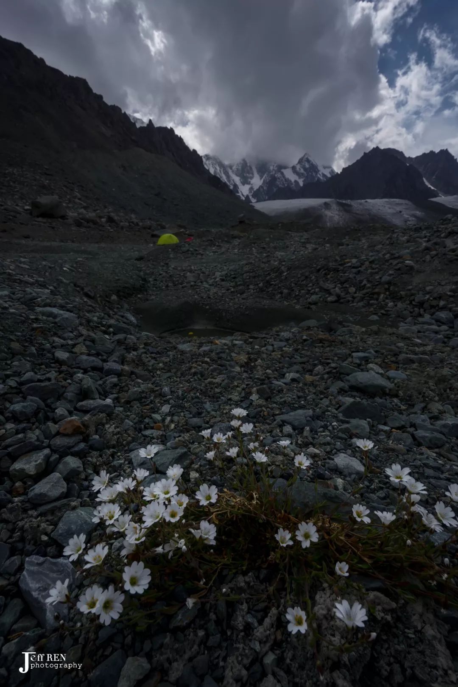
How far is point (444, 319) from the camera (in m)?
4.62
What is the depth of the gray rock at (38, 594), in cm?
34.3
